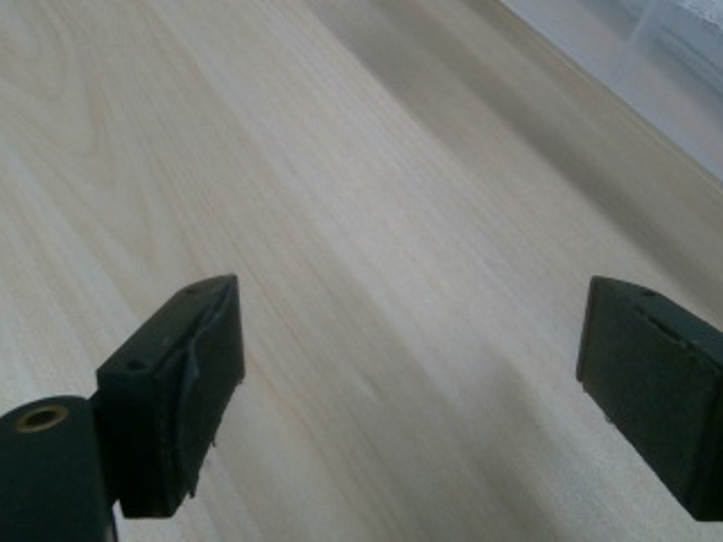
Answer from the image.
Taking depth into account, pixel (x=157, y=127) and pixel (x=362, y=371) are 10.9 cm apart.
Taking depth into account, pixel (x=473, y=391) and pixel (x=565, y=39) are 12.8 cm apart.
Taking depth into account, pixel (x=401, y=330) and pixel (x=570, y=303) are 4.7 cm apart.
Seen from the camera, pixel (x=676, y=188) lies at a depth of 14.7 cm.
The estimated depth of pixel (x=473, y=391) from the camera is 12.7 cm.
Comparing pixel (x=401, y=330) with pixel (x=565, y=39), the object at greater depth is pixel (x=565, y=39).
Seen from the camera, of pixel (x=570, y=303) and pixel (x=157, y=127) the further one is pixel (x=157, y=127).
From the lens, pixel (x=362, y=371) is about 13.0 cm away.
